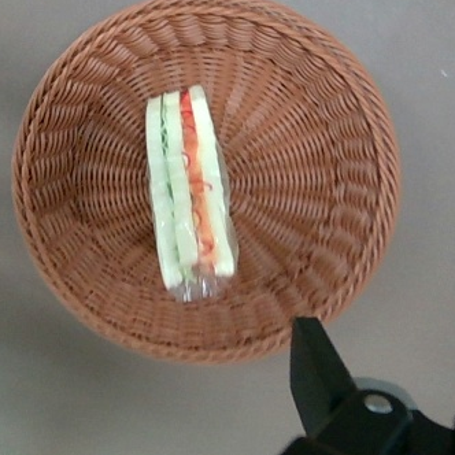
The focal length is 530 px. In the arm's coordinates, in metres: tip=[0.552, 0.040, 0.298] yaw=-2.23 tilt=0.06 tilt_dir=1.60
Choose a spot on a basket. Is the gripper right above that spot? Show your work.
Basket: at (340, 244)
Going straight down, the gripper lands at: (173, 167)
Error right in the picture ≈ 0.132 m
Error up in the picture ≈ -0.075 m
Picture right, in the arm's axes = (cos(yaw), sin(yaw)) = (cos(-2.23), sin(-2.23)) = (-0.612, -0.790)
Picture up, in the arm's axes = (-sin(yaw), cos(yaw)) = (0.790, -0.612)
Move = error right · picture right + error up · picture up = 0.132 · (-0.612, -0.790) + (-0.075) · (0.790, -0.612) = (-0.140, -0.058) m
Target = tip + move = (0.552, 0.040) + (-0.140, -0.058) = (0.412, -0.018) m
Distance to move = √((-0.140)² + (-0.058)²) = 0.152 m
Lined up (within 0.02 m)? 0.152 ≥ 0.02, so no
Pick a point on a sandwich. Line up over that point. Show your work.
Sandwich: at (192, 192)
Going straight down, the gripper lands at: (173, 167)
Error right in the picture ≈ 0.013 m
Error up in the picture ≈ -0.014 m
Picture right, in the arm's axes = (cos(yaw), sin(yaw)) = (cos(-2.23), sin(-2.23)) = (-0.612, -0.790)
Picture up, in the arm's axes = (-sin(yaw), cos(yaw)) = (0.790, -0.612)
Move = error right · picture right + error up · picture up = 0.013 · (-0.612, -0.790) + (-0.014) · (0.790, -0.612) = (-0.019, -0.002) m
Target = tip + move = (0.552, 0.040) + (-0.019, -0.002) = (0.533, 0.038) m
Distance to move = √((-0.019)² + (-0.002)²) = 0.019 m
Lined up to begin with (within 0.02 m)? 0.019 < 0.02, so yes
